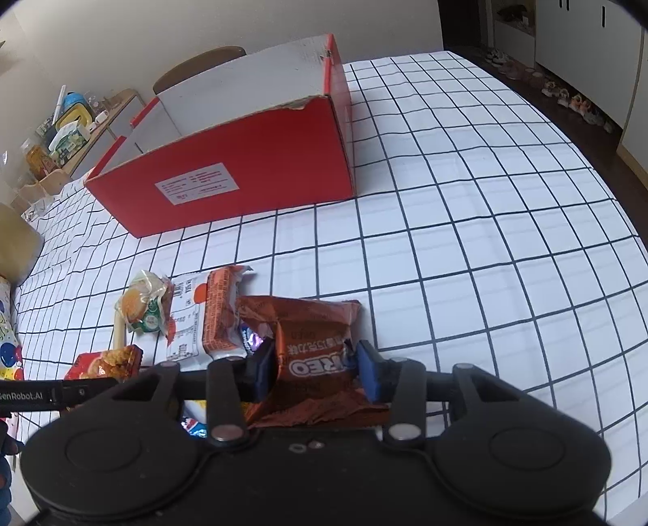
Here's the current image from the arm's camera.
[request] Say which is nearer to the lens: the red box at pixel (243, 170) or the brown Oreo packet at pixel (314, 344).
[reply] The brown Oreo packet is closer.
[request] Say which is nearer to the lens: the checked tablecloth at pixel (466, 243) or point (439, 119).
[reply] The checked tablecloth at pixel (466, 243) is closer.
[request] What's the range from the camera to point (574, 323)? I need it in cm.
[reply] Depth: 15.4 cm.
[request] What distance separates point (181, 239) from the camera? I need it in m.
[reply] Its depth is about 0.305 m.
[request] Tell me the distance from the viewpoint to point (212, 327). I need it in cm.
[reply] It's 19.5 cm away.
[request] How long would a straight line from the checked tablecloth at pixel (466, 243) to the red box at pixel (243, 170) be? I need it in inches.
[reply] They're about 7.5 in apart.
